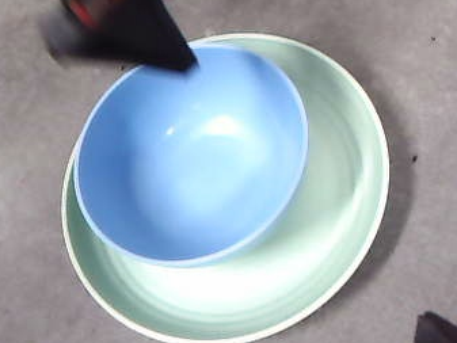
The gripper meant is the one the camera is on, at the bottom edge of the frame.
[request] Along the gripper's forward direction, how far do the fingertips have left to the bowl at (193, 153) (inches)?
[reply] 10.7 inches
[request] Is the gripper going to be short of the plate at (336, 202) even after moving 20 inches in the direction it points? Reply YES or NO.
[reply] NO
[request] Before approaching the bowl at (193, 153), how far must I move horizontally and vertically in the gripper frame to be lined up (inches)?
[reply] 0.1 inches right, then 2.0 inches down
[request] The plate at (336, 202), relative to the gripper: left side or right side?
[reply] Right
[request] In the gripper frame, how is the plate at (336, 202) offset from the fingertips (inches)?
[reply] 3.4 inches right, then 2.6 inches down, then 8.8 inches forward
